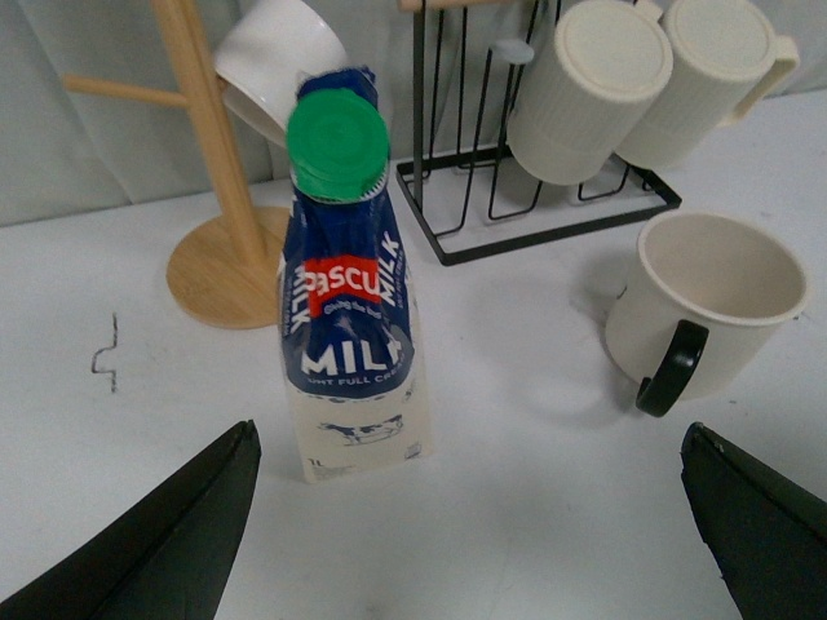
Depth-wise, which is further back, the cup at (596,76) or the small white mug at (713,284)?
The small white mug, by depth.
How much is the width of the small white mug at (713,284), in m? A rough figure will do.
Around 0.12 m across.
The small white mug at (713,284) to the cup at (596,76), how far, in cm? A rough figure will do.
They're about 16 cm apart.
